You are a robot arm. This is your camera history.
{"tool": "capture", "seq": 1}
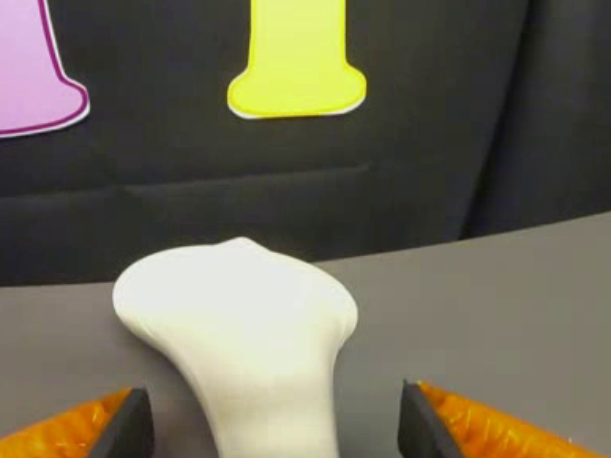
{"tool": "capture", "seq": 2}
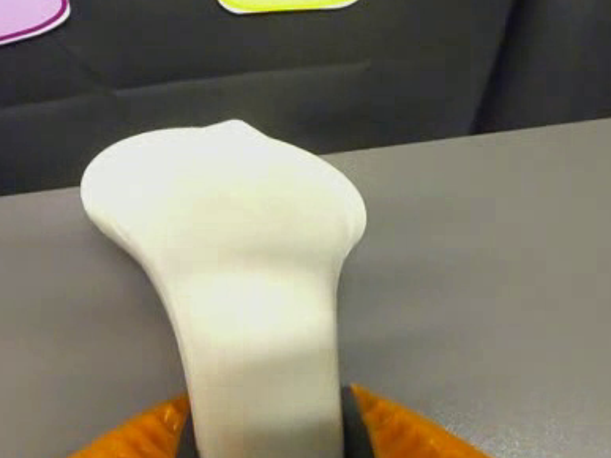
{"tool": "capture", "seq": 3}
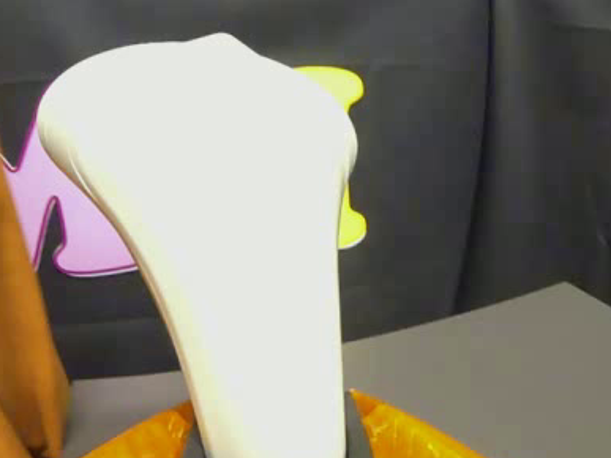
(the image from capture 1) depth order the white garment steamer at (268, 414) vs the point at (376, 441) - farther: The point at (376, 441).
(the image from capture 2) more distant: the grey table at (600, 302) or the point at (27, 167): The point at (27, 167).
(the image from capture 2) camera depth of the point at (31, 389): 6.7 in.
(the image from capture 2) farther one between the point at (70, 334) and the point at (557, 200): The point at (557, 200).
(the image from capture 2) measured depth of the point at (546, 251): 8.3 in.
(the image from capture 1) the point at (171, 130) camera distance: 23.5 in.
